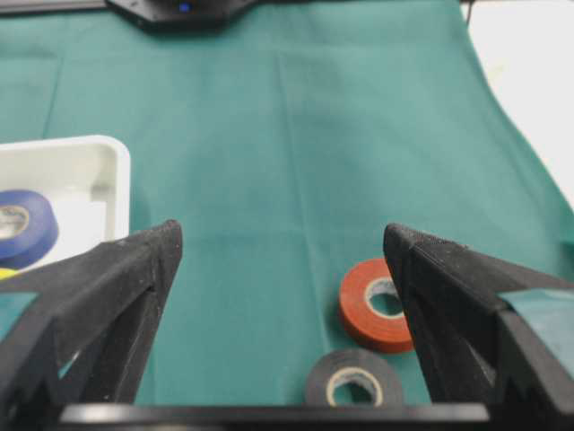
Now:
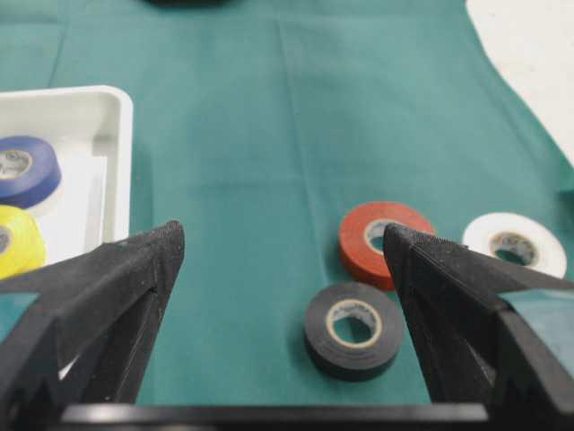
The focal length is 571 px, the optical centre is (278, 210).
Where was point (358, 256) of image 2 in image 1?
[358, 319]
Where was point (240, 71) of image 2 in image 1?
[239, 110]
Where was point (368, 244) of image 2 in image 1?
[368, 306]
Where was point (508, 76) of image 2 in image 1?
[510, 111]
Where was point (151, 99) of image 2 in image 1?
[148, 142]
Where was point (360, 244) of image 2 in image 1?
[361, 306]
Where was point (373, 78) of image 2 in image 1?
[373, 116]
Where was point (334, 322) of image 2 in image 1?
[335, 389]
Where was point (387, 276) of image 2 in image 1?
[388, 340]
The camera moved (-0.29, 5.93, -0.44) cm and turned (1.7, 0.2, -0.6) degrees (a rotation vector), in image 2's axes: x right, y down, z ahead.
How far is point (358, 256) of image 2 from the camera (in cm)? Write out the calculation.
Match in image 1: (358, 319)
Lens distortion: small
Without the rotation = (358, 319) rotated by (-1.7, -0.2, 0.6) degrees = (355, 337)
Parallax in y = 337 - 256 = 81 px
Pixels from centre = 337 - 210 = 127 px
Depth = (focal length * move down - pixels from centre * move ahead) / parallax = (571 * 5.93 - 127 * (-0.44)) / 81 = (3386.03 - (-55.88)) / 81 = 3441.91 / 81 = 42.5 cm
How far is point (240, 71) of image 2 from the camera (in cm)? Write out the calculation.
Match in image 1: (239, 110)
Lens distortion: small
Without the rotation = (239, 110) rotated by (-1.7, -0.2, 0.6) degrees = (238, 127)
Parallax in y = 127 - 71 = 56 px
Pixels from centre = 127 - 210 = -83 px
Depth = (focal length * move down - pixels from centre * move ahead) / parallax = (571 * 5.93 - (-83) * (-0.44)) / 56 = (3386.03 - 36.52) / 56 = 3349.51 / 56 = 59.8 cm
